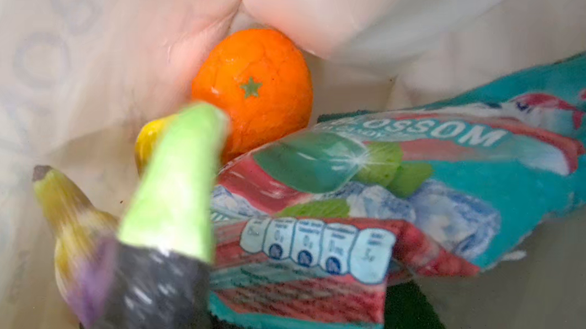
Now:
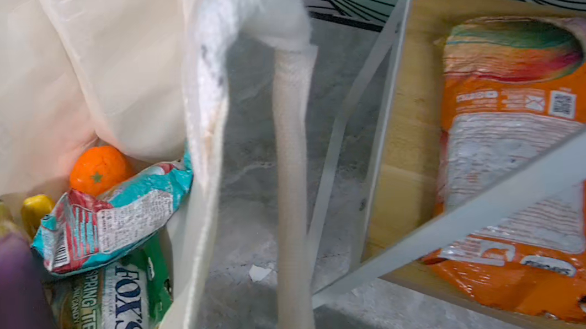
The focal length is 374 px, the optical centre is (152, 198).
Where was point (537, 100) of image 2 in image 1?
out of view
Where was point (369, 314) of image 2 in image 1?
out of view
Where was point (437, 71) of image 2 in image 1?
out of view
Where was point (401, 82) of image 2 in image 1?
out of view
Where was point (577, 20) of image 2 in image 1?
out of view
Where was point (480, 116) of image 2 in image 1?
out of view
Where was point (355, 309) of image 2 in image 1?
out of view
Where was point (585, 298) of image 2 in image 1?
out of view
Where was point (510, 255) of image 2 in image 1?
out of view
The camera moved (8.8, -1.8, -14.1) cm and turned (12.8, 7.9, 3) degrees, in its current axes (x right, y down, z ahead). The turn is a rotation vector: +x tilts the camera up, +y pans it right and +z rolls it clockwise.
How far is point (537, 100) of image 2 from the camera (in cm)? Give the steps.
Match in image 1: out of view, so can't triangulate
Depth by eye ≈ 18.6 cm
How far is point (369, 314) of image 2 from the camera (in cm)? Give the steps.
Match in image 1: out of view, so can't triangulate
Depth by eye ≈ 33.7 cm
